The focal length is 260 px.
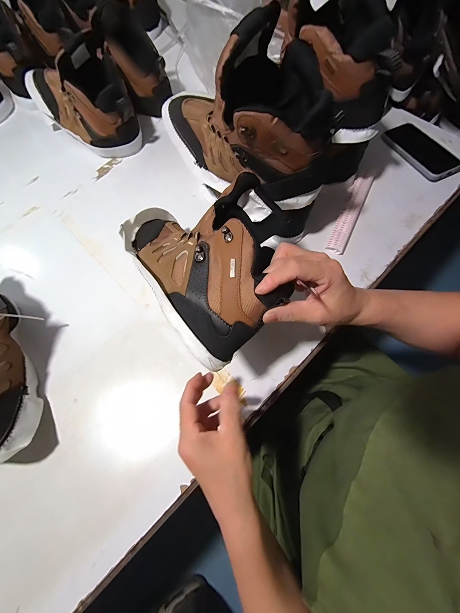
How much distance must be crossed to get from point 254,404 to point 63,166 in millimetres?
631

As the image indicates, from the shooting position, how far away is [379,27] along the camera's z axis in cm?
33.1

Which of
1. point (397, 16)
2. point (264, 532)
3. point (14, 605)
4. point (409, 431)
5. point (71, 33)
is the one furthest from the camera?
point (71, 33)

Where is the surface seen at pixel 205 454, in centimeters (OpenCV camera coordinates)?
(-2.2, 13.6, 23.9)

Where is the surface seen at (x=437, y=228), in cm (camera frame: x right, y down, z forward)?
(136.2, -51.0, 170.8)

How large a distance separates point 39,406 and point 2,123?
0.721m

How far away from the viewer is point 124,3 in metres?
0.456

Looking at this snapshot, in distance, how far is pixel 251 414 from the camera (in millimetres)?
376

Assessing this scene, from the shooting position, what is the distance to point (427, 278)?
6.167ft

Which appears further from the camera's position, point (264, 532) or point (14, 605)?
point (14, 605)

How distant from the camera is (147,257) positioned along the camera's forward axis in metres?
0.331

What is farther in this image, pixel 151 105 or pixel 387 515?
pixel 151 105

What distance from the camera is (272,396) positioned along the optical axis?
38.6 cm

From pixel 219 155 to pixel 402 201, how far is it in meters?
0.373

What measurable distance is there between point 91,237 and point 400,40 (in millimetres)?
695

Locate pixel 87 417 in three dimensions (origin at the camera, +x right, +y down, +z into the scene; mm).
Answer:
(-211, 164, 386)

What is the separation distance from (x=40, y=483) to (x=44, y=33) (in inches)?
35.17

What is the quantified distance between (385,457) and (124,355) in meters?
0.366

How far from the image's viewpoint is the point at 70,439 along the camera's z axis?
0.372m

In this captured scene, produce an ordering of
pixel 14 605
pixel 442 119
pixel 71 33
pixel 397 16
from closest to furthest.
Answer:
pixel 14 605, pixel 397 16, pixel 71 33, pixel 442 119

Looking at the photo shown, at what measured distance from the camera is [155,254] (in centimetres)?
33.0

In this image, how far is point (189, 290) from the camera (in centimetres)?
27.1
